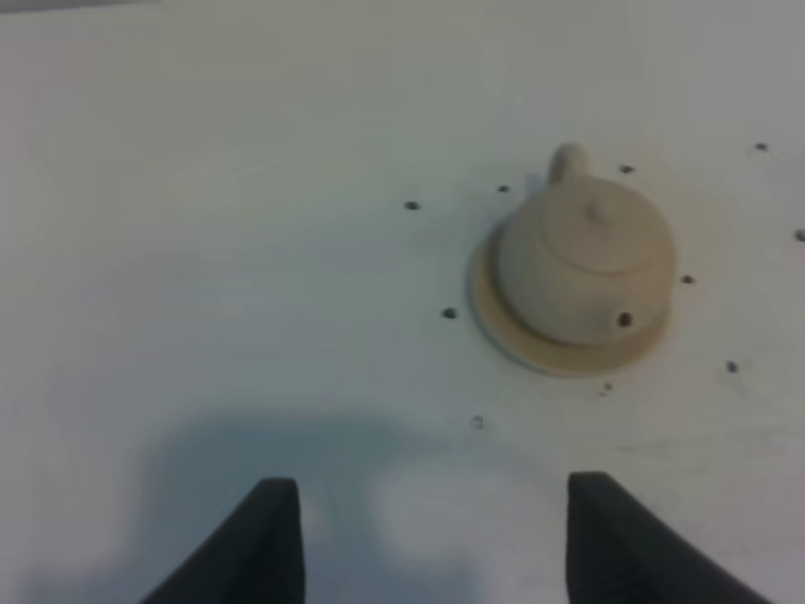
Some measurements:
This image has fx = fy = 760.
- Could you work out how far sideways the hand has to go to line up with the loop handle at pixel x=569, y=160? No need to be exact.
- right by 82 mm
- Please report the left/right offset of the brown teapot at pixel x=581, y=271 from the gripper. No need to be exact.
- right by 78 mm
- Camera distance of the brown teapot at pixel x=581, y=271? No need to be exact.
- 353 mm
